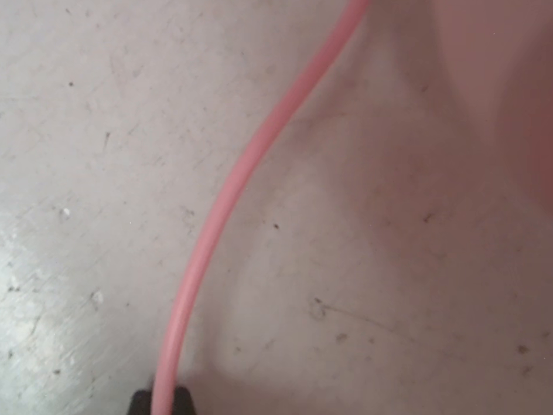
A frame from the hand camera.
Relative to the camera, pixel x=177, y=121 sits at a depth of 10 centimetres.
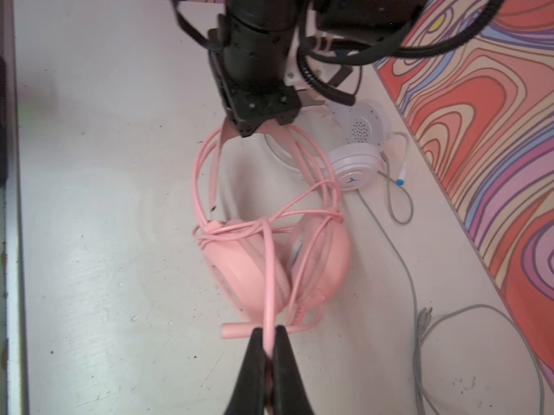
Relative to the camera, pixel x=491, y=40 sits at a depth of 43 centimetres.
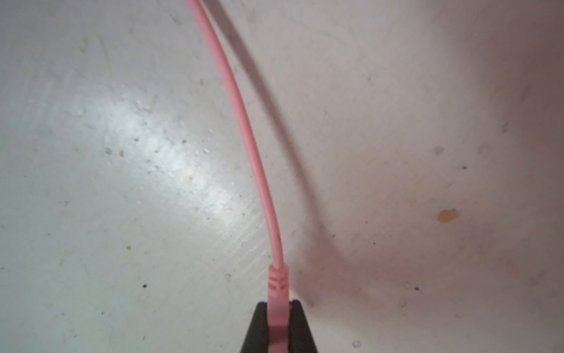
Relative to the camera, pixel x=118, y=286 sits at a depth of 12 centimetres.
